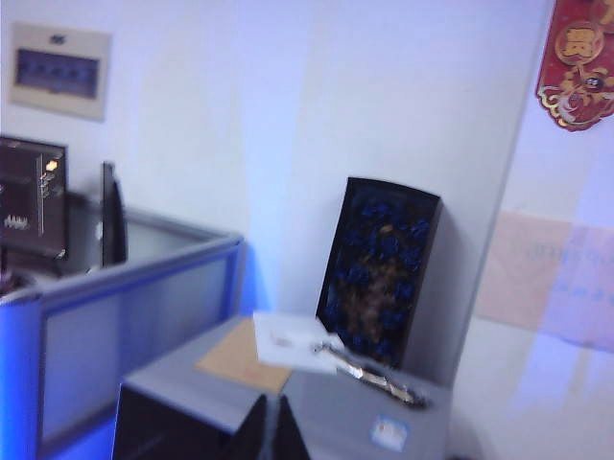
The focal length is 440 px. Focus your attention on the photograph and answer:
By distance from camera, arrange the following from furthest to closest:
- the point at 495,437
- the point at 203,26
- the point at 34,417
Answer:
the point at 203,26 → the point at 495,437 → the point at 34,417

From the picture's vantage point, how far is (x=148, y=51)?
1.260 m

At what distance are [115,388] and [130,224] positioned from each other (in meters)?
0.589

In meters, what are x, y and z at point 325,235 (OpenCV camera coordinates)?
(0.035, 0.018, 1.139)

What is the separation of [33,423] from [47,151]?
2.783ft

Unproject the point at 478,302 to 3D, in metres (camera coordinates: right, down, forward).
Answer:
(0.321, 0.143, 0.847)

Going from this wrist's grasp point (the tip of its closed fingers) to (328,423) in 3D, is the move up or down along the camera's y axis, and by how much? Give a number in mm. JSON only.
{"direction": "down", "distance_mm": 241}

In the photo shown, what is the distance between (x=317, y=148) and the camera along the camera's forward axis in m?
1.116

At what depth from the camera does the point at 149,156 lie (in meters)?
1.307

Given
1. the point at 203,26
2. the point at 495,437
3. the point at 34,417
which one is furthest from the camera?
the point at 203,26

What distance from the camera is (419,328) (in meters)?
1.083

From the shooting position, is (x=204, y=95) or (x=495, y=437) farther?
(x=204, y=95)

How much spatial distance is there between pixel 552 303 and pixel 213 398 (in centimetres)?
61.4

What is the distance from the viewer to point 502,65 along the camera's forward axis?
3.095ft

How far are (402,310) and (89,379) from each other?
2.076ft

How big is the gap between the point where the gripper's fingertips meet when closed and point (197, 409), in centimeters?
57.1

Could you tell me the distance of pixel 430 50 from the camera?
0.990 metres

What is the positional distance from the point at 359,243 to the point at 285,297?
30.2 centimetres

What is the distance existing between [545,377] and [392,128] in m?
0.613

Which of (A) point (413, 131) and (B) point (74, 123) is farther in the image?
(B) point (74, 123)

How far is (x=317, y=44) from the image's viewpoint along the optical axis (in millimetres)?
1081

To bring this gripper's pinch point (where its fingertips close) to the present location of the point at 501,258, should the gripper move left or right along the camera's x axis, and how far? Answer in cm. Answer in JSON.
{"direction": "right", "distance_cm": 36.3}

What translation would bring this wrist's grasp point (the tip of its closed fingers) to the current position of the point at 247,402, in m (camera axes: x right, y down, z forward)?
(-0.086, 0.217, 0.542)

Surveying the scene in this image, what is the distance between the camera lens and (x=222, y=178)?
1.227 metres

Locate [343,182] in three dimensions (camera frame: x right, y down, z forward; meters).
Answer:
(0.080, -0.117, 1.103)

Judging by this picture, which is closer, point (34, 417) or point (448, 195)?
point (34, 417)

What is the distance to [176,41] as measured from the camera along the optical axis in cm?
122.3
